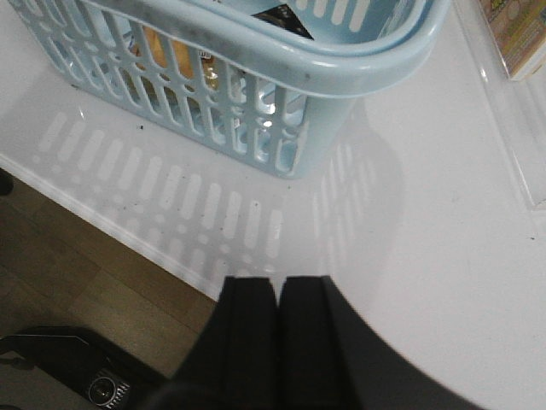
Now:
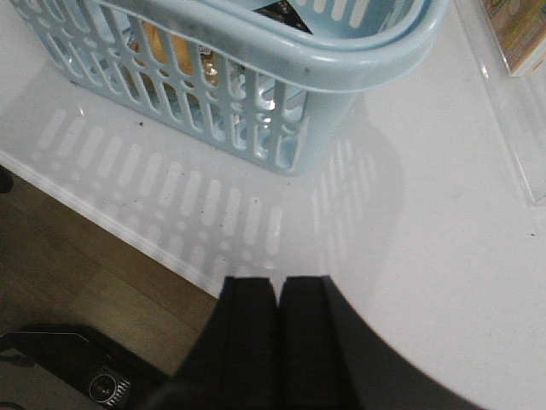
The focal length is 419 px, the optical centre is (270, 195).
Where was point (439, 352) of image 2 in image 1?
[439, 356]
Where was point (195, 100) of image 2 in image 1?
[196, 104]
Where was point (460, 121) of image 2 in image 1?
[459, 125]
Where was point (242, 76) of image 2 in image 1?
[243, 80]
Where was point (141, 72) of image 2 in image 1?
[141, 76]
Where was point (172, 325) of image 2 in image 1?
[172, 328]
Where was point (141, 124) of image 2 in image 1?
[141, 127]
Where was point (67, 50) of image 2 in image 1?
[68, 54]
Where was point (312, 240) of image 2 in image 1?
[312, 243]
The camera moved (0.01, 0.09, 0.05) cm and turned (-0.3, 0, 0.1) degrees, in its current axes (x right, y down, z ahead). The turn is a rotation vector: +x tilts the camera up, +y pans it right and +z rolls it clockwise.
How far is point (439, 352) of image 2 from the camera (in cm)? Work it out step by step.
Same point in image 1: (439, 356)
Lens distortion: small
Without the rotation = (439, 356) rotated by (0.3, 0, -0.1) degrees = (439, 353)
Disparity in y = 353 - 352 = 1 px, too small to triangulate
Depth ≈ 32.2 cm
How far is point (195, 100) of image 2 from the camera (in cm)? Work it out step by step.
Same point in image 1: (196, 104)
Lens distortion: small
Without the rotation = (196, 104) rotated by (0.3, 0, -0.1) degrees = (196, 102)
Disparity in y = 102 - 100 = 2 px, too small to triangulate
Depth ≈ 32.8 cm
